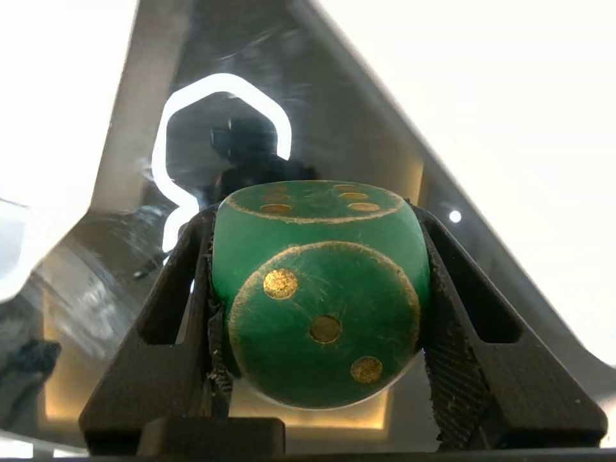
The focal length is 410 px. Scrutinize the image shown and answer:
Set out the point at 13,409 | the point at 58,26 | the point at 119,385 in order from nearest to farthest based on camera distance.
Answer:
the point at 119,385, the point at 58,26, the point at 13,409

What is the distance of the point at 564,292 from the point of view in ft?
0.823

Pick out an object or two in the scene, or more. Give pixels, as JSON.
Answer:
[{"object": "green die", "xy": [319, 294]}]

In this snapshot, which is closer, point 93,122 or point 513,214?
point 93,122

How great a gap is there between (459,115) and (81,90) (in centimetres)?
18.5

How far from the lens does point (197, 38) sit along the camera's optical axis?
0.605 ft

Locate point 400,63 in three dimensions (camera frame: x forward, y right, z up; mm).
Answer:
(203, 44, 80)

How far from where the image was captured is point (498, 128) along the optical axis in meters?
0.219

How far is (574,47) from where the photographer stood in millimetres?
215

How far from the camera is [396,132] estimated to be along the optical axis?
210 mm

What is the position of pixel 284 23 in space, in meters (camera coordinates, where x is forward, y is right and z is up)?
(0.188, -0.011, 0.095)

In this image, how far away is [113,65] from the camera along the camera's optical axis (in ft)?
0.600

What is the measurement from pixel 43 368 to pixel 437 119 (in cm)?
25.1

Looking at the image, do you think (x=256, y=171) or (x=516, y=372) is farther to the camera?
(x=256, y=171)

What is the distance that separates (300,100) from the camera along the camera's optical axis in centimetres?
19.8

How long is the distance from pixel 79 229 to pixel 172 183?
5.4 centimetres

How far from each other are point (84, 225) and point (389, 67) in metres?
0.171

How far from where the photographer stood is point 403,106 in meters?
0.208
